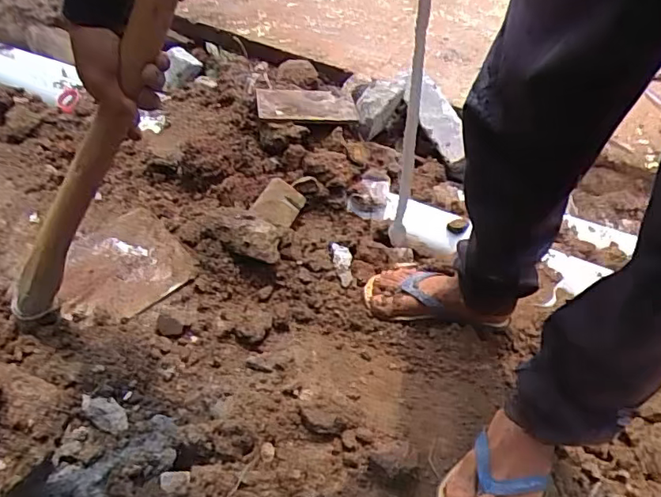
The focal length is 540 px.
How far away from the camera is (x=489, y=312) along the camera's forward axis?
0.877 m

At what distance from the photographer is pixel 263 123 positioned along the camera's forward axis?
3.646 ft

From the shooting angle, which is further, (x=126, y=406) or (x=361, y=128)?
(x=361, y=128)

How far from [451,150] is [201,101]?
0.590m

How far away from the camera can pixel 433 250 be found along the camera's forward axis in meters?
1.028

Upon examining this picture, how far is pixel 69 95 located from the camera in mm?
1259

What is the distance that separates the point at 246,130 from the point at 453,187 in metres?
0.457

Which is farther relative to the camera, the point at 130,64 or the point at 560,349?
the point at 560,349

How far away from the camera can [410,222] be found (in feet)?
3.487

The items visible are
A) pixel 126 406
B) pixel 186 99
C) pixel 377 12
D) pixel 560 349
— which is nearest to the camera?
pixel 560 349

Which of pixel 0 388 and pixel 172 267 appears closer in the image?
pixel 0 388

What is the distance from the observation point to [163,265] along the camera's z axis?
0.925 m

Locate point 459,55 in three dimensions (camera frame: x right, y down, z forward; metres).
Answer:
(0.326, -0.487, 1.352)

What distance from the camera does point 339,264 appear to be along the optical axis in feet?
3.127

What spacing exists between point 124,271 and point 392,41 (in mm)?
896

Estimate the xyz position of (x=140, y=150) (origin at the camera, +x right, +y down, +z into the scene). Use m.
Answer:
(-0.407, -0.209, 1.148)

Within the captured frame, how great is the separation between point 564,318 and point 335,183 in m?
0.544

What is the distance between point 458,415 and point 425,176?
0.524 m

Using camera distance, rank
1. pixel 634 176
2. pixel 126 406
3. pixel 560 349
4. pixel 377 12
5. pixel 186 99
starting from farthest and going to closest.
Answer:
pixel 377 12 > pixel 186 99 > pixel 634 176 > pixel 126 406 > pixel 560 349

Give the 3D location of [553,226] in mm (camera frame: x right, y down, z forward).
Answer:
(324, -32, 782)

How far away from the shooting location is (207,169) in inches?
40.25

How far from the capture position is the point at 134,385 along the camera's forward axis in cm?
76.4

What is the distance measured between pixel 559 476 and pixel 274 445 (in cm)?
40.2
